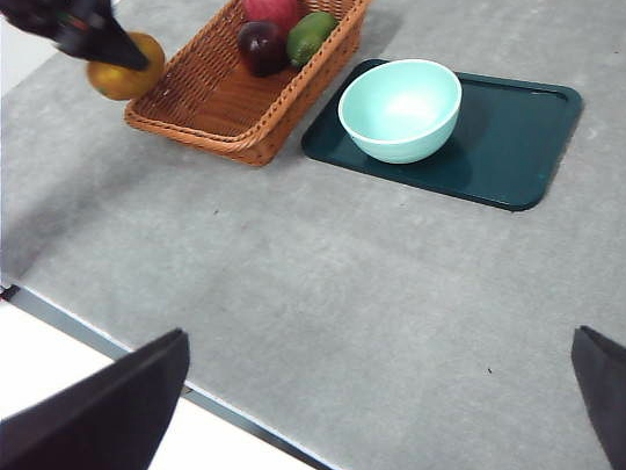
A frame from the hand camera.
Given the bowl at (399, 110) and the green fruit at (308, 36), the object that is smaller in reality is the green fruit.
The horizontal direction the bowl at (399, 110) must move in the image to reach the dark purple fruit at (263, 45) is left.
The green fruit at (308, 36), compared to the plate at (511, 138), appears on the left side in the image.
Considering only the image's vertical axis, the way the green fruit at (308, 36) lies from the bowl at (399, 110) is up.
Sliding the plate at (511, 138) over to the dark purple fruit at (263, 45) would move it in the image in this vertical direction: up.
